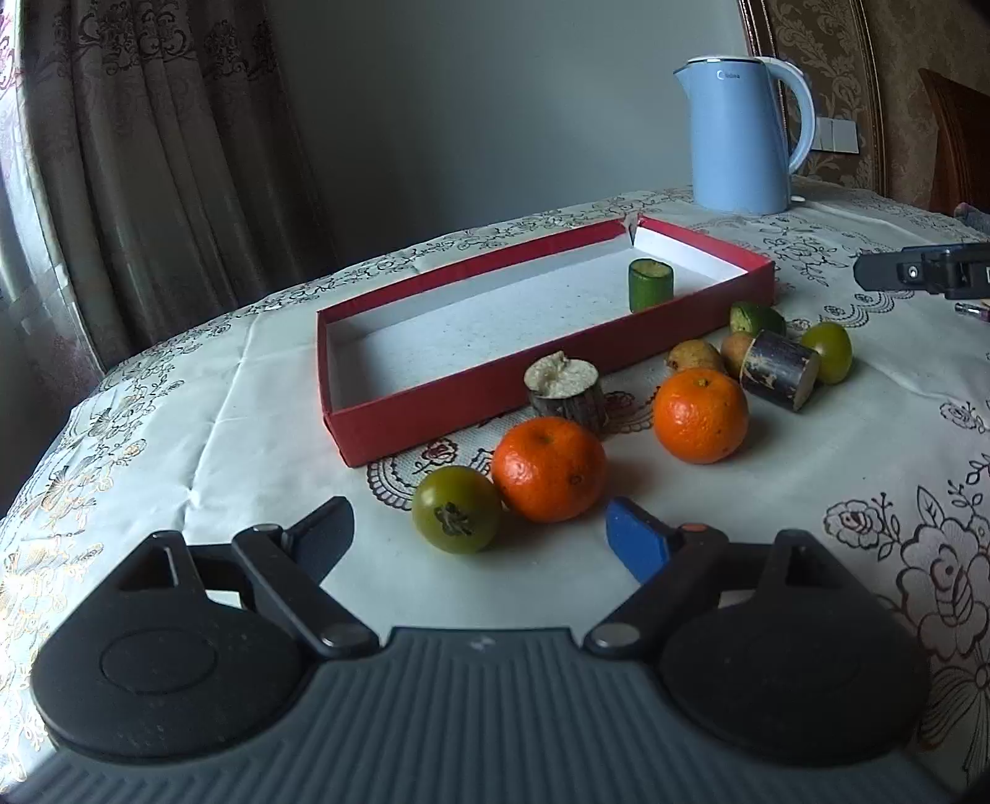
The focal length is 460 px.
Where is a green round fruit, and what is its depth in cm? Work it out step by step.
Position in the image: (455, 503)
Edges: (425, 477), (490, 541)
Apparent span = √((490 − 425)² + (541 − 477)²) = 91 px
Actual span ≈ 3.3 cm
Distance = focal length × actual span / apparent span = 460 × 3.3 / 91 = 16.7 cm
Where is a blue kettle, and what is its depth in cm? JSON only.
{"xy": [740, 163], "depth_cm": 49.1}
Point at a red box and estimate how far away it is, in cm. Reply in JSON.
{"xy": [376, 417], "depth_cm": 21.9}
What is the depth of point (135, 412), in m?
0.37
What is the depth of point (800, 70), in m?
0.70
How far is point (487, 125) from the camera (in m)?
1.04
